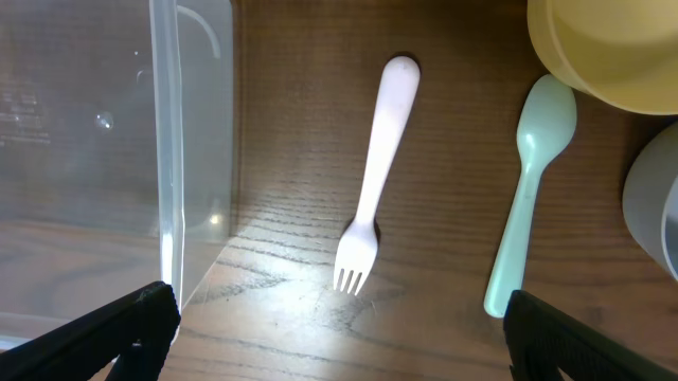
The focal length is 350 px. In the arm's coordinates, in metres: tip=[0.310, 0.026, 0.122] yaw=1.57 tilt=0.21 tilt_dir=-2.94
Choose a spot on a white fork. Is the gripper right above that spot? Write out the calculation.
White fork: pixel (358, 245)
Going straight down, the gripper lands at: (346, 198)
Offset right in the picture ~ 0.009 m
Offset up in the picture ~ -0.030 m
Picture right, in the arm's axes = (cos(yaw), sin(yaw)) = (cos(1.57), sin(1.57)) = (0.001, 1.000)
Picture up, in the arm's axes = (-sin(yaw), cos(yaw)) = (-1.000, 0.001)
Move = offset right * picture right + offset up * picture up = 0.009 * (0.001, 1.000) + (-0.030) * (-1.000, 0.001) = (0.030, 0.009) m
New position = tip + move = (0.310, 0.026) + (0.030, 0.009) = (0.340, 0.035) m
Length of the move = sqrt(0.030**2 + 0.009**2) = 0.031 m
Lined up (within 0.02 m)? 0.031 >= 0.02, so no
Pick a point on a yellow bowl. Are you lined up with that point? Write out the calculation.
Yellow bowl: pixel (604, 40)
Going straight down, the gripper lands at: (346, 198)
Offset right in the picture ~ 0.146 m
Offset up in the picture ~ 0.095 m
Picture right, in the arm's axes = (cos(yaw), sin(yaw)) = (cos(1.57), sin(1.57)) = (0.001, 1.000)
Picture up, in the arm's axes = (-sin(yaw), cos(yaw)) = (-1.000, 0.001)
Move = offset right * picture right + offset up * picture up = 0.146 * (0.001, 1.000) + 0.095 * (-1.000, 0.001) = (-0.095, 0.146) m
New position = tip + move = (0.310, 0.026) + (-0.095, 0.146) = (0.215, 0.172) m
Length of the move = sqrt((-0.095)**2 + 0.146**2) = 0.174 m
Lined up (within 0.02 m)? 0.174 >= 0.02, so no
